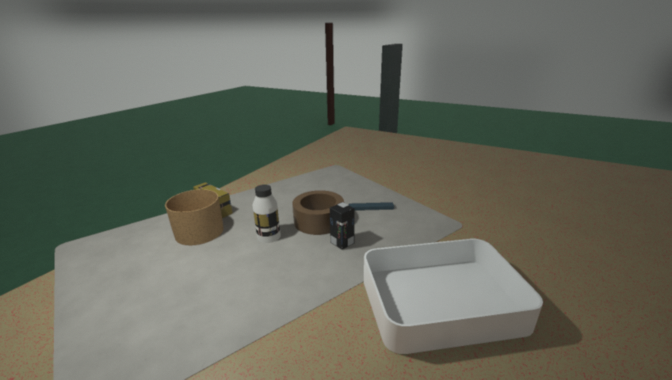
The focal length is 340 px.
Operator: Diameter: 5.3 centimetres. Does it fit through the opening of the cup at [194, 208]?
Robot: yep
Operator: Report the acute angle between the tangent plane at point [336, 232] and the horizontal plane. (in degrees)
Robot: 90
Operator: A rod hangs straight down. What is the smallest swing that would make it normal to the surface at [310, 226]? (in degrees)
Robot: 90
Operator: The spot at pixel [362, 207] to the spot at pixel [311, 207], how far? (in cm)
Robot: 11.5
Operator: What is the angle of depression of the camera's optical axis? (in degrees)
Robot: 26
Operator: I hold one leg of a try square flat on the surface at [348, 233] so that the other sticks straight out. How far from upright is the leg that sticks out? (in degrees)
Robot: 90
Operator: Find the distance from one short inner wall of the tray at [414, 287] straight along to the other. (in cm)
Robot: 20.8
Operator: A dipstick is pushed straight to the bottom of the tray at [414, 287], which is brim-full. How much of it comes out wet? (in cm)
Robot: 4.6
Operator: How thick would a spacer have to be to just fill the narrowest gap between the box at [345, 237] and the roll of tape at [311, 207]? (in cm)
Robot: 2.4
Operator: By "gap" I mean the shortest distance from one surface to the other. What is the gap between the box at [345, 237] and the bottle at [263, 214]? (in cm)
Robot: 10.3
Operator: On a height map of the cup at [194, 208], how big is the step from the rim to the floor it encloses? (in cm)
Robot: 6.7
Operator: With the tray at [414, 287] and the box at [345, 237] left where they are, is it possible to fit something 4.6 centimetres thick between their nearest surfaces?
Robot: yep
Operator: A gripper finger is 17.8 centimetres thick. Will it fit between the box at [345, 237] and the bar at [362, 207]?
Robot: nope
